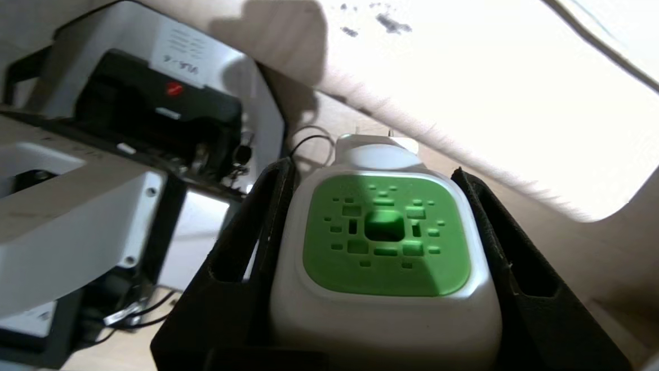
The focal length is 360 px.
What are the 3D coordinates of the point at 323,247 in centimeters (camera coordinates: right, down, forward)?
(-0.1, 1.4, 7.9)

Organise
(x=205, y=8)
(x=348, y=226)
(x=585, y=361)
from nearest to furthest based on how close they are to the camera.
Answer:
1. (x=585, y=361)
2. (x=348, y=226)
3. (x=205, y=8)

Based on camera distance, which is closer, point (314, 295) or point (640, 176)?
point (314, 295)

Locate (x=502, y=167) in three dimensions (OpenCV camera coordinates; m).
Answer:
(0.128, -0.013, 0.263)

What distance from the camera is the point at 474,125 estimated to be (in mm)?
254

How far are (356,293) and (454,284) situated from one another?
20 millimetres

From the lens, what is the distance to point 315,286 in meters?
0.072

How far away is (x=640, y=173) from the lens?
0.267m

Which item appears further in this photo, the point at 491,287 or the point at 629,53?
the point at 629,53

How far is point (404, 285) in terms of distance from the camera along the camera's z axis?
0.073 meters

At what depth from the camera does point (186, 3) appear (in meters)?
0.230

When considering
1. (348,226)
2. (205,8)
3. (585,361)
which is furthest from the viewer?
(205,8)

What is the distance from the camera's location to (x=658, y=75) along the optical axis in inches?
9.73

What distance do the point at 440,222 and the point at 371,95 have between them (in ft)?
0.579

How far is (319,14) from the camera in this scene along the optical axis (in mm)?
232

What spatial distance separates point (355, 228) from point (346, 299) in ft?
0.063

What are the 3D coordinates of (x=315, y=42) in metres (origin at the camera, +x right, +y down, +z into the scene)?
(-0.009, -0.093, 0.237)

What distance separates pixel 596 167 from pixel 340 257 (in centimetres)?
27.6

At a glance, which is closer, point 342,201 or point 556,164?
point 342,201

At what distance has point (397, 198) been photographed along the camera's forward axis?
8.9 cm

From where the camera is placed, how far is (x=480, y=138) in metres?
0.257

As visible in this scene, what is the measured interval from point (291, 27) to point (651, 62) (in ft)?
0.822

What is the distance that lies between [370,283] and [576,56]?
0.258 metres
